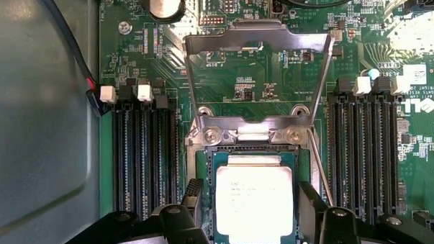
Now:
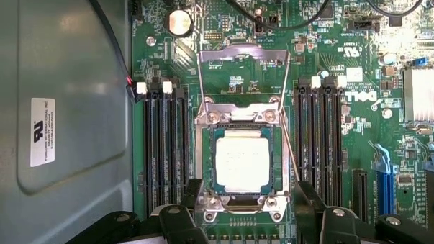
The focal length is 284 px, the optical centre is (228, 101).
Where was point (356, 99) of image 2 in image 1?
[417, 110]
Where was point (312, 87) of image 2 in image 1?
[358, 92]
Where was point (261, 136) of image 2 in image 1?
[281, 163]
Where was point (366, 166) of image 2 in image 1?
[433, 207]
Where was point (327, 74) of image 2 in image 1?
[378, 74]
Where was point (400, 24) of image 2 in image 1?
out of view
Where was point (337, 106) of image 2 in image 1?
[391, 119]
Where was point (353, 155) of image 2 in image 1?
[413, 190]
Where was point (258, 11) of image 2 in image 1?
out of view
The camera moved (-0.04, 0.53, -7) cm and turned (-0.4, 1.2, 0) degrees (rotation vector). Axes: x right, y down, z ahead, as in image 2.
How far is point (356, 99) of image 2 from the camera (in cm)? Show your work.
Match in image 1: (417, 110)
Lens distortion: small
Corrected for the turn = (417, 110) rotated by (0.4, -1.2, 0) degrees = (408, 108)
Disparity in x = 408 - 356 = 52 px
Pixels from centre = 408 - 228 = 180 px
Depth = (focal length × move right - pixels from centre × move ahead) / disparity = (284 × (-0.04) - 180 × (-7)) / 52 = (-11.36 - (-1260)) / 52 = 1248.64 / 52 = 24.0 cm
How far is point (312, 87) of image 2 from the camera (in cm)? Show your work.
Match in image 1: (358, 92)
Lens distortion: small
Corrected for the turn = (358, 92) rotated by (0.4, -1.2, 0) degrees = (351, 90)
Disparity in x = 351 - 312 = 39 px
Pixels from centre = 351 - 228 = 123 px
Depth = (focal length × move right - pixels from centre × move ahead) / disparity = (284 × (-0.04) - 123 × (-7)) / 39 = (-11.36 - (-861)) / 39 = 849.64 / 39 = 21.8 cm
